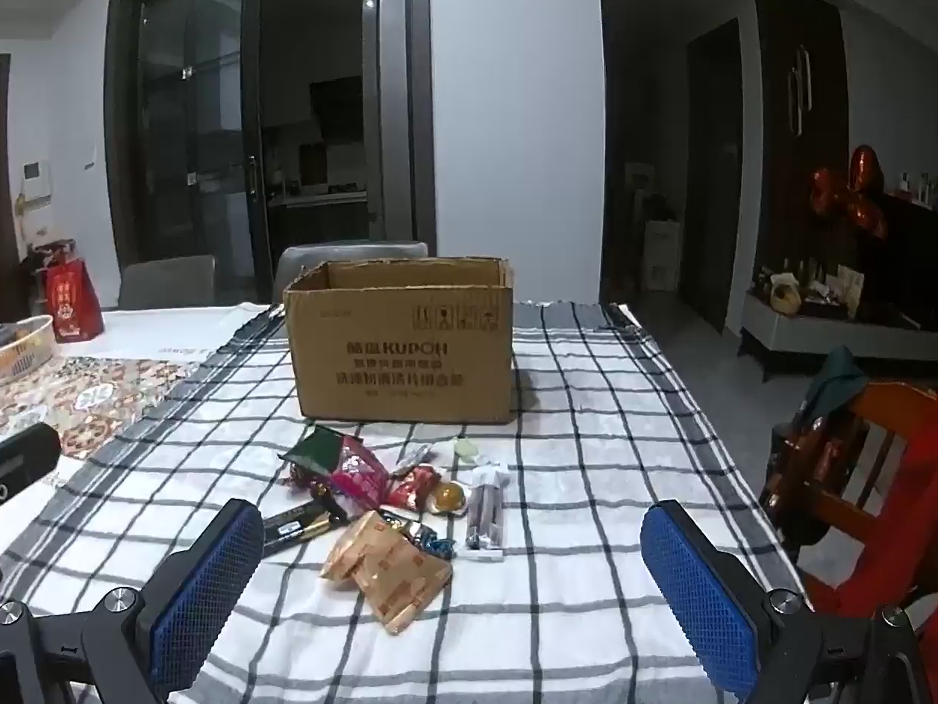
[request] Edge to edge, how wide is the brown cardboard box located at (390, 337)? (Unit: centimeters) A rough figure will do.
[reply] 23 centimeters
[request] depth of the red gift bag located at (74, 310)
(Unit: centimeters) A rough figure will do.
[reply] 78 centimeters
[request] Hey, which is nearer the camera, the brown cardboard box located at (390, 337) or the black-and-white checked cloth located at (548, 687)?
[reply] the black-and-white checked cloth
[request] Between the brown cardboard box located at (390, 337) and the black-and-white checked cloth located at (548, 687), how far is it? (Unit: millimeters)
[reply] 339 millimeters
